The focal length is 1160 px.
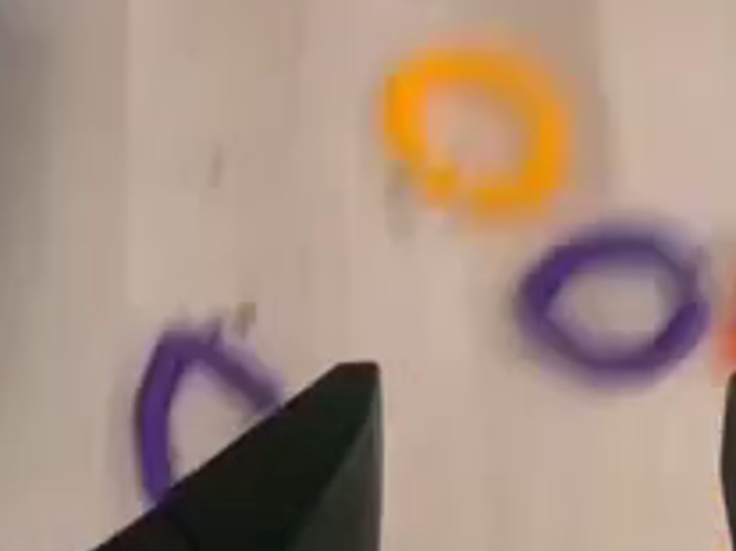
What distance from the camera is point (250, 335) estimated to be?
12.34 inches

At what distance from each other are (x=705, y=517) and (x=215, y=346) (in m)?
0.14

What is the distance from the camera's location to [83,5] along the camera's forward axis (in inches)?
13.09

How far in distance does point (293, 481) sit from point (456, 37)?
0.28m

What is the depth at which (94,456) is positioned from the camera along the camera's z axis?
300mm

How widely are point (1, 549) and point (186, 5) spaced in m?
0.16

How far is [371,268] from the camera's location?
323 mm

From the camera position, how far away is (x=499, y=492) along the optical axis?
31.2cm

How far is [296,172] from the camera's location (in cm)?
32.8

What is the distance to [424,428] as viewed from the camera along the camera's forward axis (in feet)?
1.03

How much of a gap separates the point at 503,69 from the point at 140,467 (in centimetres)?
15.5

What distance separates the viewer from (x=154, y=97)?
32.8 cm

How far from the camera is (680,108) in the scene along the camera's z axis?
1.150 feet

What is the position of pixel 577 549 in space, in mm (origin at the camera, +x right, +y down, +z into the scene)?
(57, 73, 310)

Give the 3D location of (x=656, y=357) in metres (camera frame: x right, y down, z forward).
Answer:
(0.083, 0.023, 0.326)

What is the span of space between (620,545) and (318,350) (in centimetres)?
9.7

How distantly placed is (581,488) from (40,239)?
0.526 feet

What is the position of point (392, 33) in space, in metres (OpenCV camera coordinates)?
(0.008, -0.073, 0.344)
